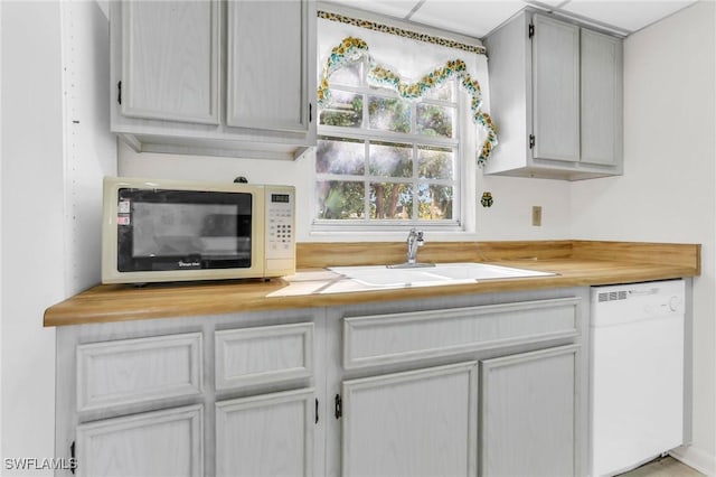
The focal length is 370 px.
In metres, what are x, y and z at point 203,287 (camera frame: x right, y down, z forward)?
(-0.51, 0.16, 1.23)

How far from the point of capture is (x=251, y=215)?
4.28 ft

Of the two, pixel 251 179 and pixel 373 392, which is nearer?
pixel 373 392

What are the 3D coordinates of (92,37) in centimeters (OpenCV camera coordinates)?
(-86, -65, 121)

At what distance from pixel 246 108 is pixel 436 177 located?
128 cm

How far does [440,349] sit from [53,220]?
1221 mm

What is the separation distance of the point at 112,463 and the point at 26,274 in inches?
20.7

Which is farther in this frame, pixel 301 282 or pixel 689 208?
pixel 689 208

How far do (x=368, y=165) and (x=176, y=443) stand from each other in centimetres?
154

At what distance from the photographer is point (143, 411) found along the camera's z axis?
983mm

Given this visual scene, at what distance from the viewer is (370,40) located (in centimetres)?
183

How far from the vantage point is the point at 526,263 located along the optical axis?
2.07m

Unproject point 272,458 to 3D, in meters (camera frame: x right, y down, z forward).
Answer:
(-0.25, 0.65, 1.09)

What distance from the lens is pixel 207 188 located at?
125cm

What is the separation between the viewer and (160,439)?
0.99 meters

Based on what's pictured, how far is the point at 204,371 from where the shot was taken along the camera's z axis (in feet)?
3.36

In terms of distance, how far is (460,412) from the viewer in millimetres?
1330

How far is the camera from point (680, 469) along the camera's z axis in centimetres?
184

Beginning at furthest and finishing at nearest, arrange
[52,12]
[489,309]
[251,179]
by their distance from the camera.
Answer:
[251,179]
[489,309]
[52,12]

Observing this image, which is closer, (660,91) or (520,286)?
(520,286)

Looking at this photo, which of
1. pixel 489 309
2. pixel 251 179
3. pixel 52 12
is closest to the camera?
pixel 52 12

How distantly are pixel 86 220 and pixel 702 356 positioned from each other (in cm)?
273

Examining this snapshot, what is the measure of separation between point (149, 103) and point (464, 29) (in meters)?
1.70
